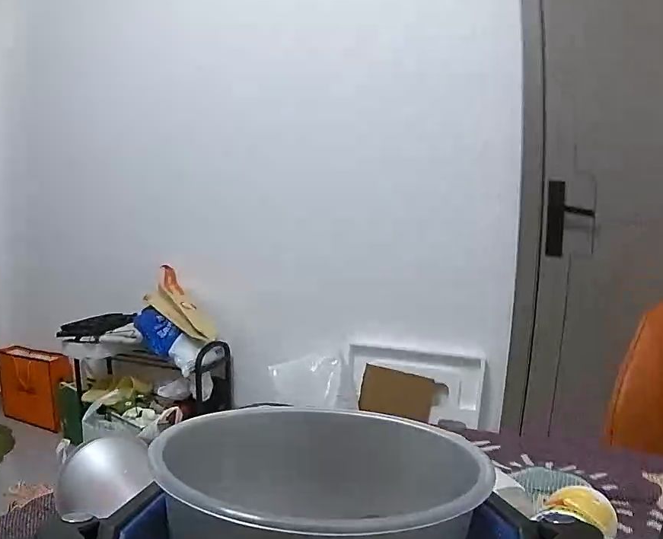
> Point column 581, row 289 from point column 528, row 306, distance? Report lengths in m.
0.18 m.
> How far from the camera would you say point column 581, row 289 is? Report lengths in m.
1.64 m.
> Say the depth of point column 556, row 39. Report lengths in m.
1.61 m.
